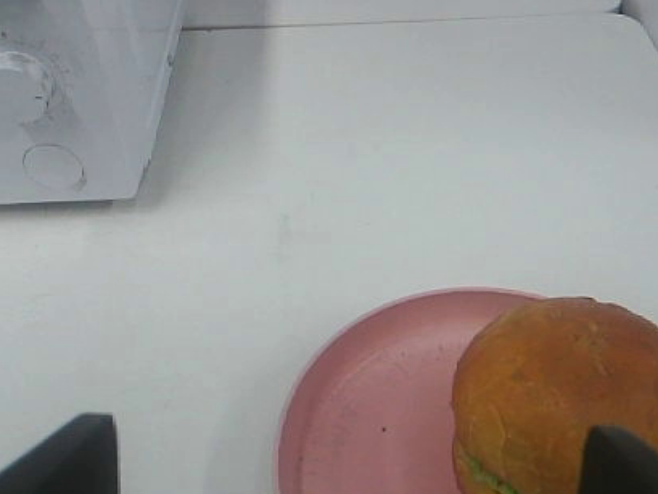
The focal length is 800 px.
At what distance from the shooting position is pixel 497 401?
1.025ft

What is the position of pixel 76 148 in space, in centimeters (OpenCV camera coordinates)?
(-15.4, -6.0, 50.1)

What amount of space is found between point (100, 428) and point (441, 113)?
525 mm

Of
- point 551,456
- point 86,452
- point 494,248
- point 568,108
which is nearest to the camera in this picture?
point 86,452

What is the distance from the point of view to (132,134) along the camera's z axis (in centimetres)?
51.6

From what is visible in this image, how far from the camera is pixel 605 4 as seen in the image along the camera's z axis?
70.3cm

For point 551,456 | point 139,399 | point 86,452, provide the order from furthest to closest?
point 139,399 > point 551,456 > point 86,452

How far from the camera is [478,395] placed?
321mm

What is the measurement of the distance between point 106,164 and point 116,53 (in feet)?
0.22

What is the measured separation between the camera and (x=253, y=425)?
41.6 cm

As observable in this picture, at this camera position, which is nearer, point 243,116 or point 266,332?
point 266,332

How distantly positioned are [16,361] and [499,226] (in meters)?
0.30

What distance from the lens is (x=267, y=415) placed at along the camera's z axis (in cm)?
41.9

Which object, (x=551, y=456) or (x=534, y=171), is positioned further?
(x=534, y=171)

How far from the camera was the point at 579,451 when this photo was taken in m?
0.29

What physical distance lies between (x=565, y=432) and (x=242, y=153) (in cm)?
35.0

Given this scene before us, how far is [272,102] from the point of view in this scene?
0.62m

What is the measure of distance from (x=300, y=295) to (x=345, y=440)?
0.10 metres

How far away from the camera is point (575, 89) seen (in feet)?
2.02

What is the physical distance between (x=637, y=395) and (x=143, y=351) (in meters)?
0.27

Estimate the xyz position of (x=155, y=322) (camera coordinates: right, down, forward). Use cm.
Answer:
(-10.1, 4.4, 46.9)

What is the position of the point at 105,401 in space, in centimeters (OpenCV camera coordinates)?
(-11.9, 8.2, 43.2)

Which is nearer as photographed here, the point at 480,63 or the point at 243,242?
the point at 243,242
